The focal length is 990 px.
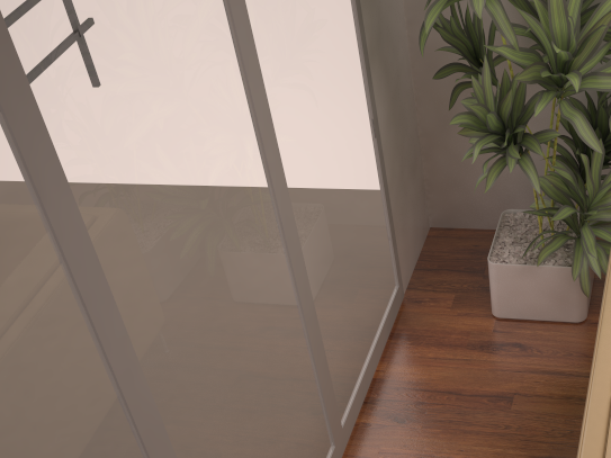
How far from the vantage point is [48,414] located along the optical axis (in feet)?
6.79

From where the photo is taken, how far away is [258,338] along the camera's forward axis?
308 centimetres

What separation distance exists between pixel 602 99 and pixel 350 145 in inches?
39.6

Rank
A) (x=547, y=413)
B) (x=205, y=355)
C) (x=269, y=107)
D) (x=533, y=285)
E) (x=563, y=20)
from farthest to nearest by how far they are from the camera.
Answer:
1. (x=533, y=285)
2. (x=547, y=413)
3. (x=563, y=20)
4. (x=269, y=107)
5. (x=205, y=355)

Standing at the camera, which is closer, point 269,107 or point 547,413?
point 269,107

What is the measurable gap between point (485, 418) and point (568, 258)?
0.81 m

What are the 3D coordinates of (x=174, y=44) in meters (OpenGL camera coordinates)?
(-0.32, 0.45, -2.56)

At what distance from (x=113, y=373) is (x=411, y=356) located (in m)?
2.24

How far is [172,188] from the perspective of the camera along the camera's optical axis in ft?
8.39

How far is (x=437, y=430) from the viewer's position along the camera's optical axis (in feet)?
12.8

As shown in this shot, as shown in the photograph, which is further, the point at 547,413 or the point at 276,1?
the point at 547,413

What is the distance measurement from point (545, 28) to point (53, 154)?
77.8 inches

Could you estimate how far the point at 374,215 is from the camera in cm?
418

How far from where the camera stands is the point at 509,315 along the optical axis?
4390 mm

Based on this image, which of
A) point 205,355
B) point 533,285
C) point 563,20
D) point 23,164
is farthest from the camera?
point 533,285

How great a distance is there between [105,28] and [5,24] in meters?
0.35

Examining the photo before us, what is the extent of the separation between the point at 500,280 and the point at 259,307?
5.15 feet

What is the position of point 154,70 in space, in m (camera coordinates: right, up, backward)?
(-0.36, 0.37, -2.47)

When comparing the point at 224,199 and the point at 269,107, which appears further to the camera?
the point at 269,107

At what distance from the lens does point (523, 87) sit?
3793mm

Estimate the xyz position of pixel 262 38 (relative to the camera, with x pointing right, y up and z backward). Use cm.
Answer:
(-12, 56, -306)

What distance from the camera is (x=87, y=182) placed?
2.20 metres

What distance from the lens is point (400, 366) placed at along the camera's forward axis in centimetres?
428
